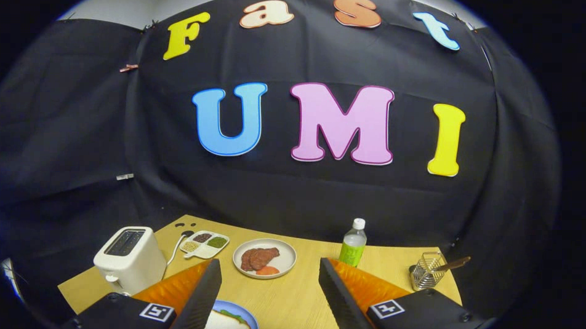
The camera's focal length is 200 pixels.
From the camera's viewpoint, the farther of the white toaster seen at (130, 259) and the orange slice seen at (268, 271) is the orange slice.
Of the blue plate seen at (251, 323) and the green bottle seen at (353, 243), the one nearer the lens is the blue plate.
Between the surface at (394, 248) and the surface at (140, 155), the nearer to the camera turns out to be the surface at (394, 248).
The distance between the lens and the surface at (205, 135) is 0.78m.
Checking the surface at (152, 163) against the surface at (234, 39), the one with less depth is the surface at (234, 39).
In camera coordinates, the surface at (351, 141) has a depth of 0.66m.
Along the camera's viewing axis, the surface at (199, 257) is 0.55m out.
